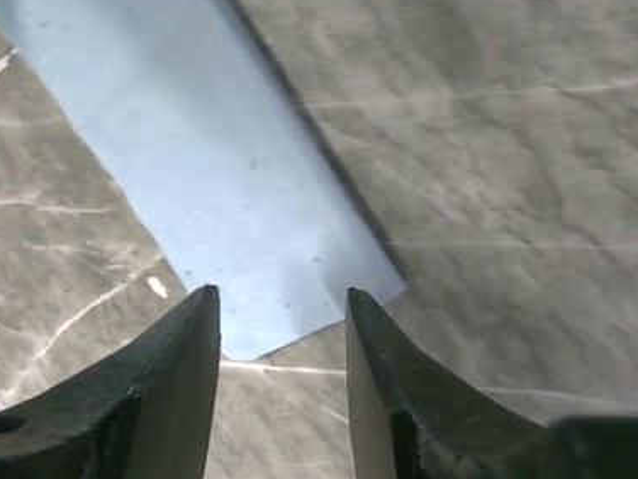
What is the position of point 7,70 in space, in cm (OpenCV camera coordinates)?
(-9.8, -5.3, 20.4)

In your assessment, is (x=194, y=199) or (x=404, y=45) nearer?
(x=404, y=45)

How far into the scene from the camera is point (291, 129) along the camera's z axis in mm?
166

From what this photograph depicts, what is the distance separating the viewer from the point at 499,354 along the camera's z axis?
0.539ft

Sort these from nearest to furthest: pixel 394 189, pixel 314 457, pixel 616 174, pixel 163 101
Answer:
pixel 616 174 < pixel 394 189 < pixel 163 101 < pixel 314 457

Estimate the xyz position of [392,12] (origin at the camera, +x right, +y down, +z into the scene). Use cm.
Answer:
(1.6, -4.9, 14.3)

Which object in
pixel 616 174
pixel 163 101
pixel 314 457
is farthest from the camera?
pixel 314 457

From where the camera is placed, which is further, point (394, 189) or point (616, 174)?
point (394, 189)

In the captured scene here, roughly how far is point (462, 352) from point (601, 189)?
54 millimetres

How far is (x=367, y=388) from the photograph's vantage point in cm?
10.0

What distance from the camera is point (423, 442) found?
0.07 m

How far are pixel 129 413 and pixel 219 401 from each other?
0.14 meters

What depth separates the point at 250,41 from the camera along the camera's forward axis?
6.35 inches

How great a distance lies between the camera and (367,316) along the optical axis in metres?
0.12

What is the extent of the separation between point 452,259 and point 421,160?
25mm

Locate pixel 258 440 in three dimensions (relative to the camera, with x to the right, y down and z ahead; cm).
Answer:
(-2.0, 6.5, 21.7)

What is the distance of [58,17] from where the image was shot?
0.609 ft

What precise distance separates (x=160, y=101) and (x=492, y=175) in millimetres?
91

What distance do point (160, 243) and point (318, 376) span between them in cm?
6.2

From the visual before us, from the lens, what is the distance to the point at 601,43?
127mm

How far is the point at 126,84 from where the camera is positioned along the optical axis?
18.4 centimetres

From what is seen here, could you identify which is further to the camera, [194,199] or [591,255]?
[194,199]

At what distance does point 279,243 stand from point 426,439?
11.6 centimetres
